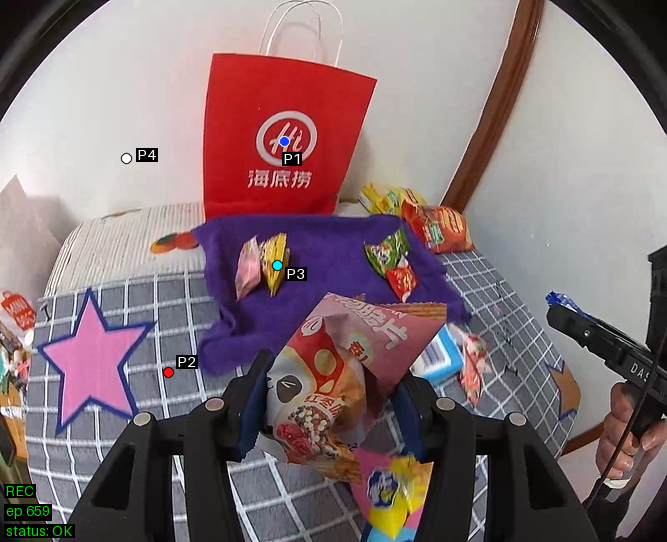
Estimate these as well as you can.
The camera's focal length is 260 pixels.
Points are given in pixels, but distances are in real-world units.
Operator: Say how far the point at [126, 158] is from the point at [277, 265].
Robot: About 0.342 m, straight-line.
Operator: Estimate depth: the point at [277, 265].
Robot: It's 0.295 m away.
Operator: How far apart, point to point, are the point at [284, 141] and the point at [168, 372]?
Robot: It's about 0.315 m.
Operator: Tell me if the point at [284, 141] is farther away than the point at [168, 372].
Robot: yes
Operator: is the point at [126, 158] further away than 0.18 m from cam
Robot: yes
